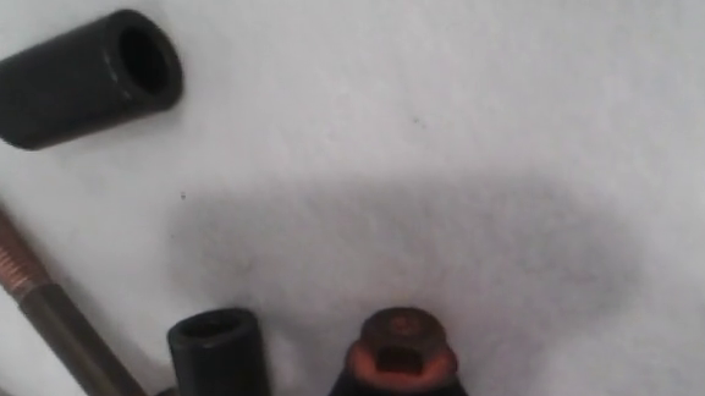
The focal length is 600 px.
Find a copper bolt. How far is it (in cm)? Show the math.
Position in the image: (403, 355)
Endpoints: (350, 350), (451, 350)
Span in the image = 451 − 350 = 101 px
Real span ≈ 1.8 cm
Depth = focal length × real span / span in the image = 600 × 1.8 / 101 = 10.7 cm
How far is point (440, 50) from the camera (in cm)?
9.2
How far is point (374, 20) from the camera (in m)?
0.093
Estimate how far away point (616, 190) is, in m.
0.091
